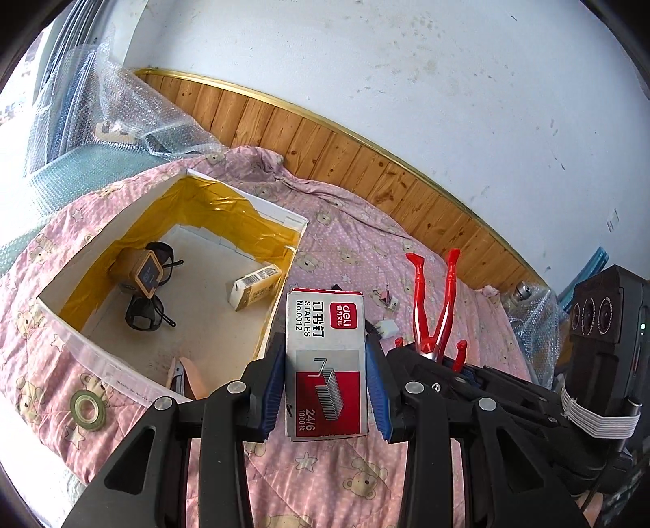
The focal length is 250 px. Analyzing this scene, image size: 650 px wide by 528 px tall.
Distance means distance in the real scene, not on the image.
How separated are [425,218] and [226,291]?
0.626m

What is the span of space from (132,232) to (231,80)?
597 millimetres

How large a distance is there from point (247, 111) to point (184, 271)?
1.763 feet

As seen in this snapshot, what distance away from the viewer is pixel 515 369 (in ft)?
1.915

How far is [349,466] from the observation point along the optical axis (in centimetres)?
25.3

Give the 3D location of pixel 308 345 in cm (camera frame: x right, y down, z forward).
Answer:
(-0.8, 3.1, 10.9)

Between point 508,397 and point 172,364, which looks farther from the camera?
point 172,364

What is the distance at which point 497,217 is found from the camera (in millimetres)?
674

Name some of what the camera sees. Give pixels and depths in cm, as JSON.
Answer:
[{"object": "box", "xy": [284, 221], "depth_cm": 38.2}]

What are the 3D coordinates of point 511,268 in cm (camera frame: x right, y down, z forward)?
(71.4, -2.6, 76.4)

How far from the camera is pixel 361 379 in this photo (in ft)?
0.347

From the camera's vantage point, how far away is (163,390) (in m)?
0.140

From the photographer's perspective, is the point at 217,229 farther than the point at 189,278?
Yes

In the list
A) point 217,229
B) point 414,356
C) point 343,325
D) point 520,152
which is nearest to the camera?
point 343,325

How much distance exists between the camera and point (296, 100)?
1.874 ft

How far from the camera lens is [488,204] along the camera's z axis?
25.81 inches

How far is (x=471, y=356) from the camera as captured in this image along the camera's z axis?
523mm

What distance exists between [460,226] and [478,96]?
0.427 m
